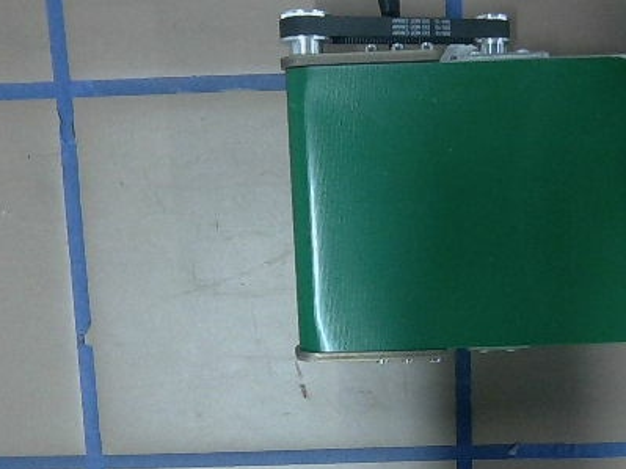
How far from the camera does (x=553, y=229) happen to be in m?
0.369

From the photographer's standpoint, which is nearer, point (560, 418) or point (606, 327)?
point (606, 327)

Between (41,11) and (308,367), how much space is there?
27.0 cm

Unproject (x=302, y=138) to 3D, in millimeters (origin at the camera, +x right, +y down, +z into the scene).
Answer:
(-5, -49, 377)

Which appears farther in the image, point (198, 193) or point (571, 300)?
point (198, 193)

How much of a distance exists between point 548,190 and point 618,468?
20.7 centimetres

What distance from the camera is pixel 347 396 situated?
1.522 ft

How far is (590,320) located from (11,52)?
0.372 m

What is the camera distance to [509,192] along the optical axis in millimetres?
369

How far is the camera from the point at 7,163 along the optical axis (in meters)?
0.469

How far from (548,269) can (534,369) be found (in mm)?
105

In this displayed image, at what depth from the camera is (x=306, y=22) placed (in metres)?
0.369

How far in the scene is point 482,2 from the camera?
1.405 ft

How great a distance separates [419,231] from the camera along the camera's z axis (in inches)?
14.79

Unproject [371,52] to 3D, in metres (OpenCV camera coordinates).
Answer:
(0.029, -0.091, 0.367)

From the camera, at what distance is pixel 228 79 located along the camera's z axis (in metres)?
0.449

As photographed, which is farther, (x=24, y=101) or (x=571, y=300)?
(x=24, y=101)

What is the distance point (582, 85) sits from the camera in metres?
0.360

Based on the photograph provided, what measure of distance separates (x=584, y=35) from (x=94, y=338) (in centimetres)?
35.6

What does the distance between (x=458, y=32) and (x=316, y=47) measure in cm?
7.8

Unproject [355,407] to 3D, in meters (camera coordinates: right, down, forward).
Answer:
(0.027, 0.111, 0.464)
